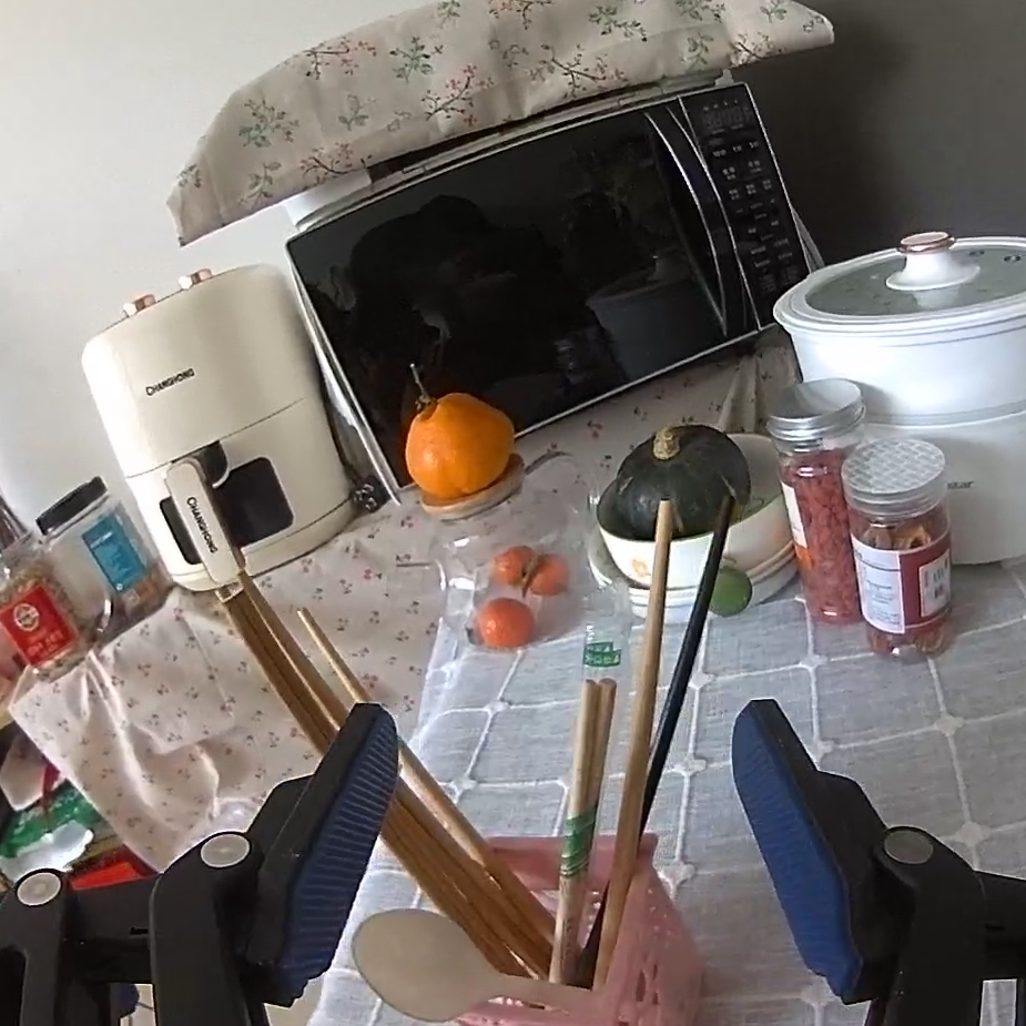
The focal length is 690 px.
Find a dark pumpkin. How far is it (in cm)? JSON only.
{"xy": [689, 467], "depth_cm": 45.8}
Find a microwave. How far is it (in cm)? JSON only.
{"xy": [541, 267], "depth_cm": 55.2}
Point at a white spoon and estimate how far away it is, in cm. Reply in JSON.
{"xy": [425, 968], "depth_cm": 17.3}
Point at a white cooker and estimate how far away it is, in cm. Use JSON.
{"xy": [966, 342], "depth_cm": 31.5}
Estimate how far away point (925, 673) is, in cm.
35.1
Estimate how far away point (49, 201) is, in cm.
62.4
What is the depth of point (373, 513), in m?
0.675
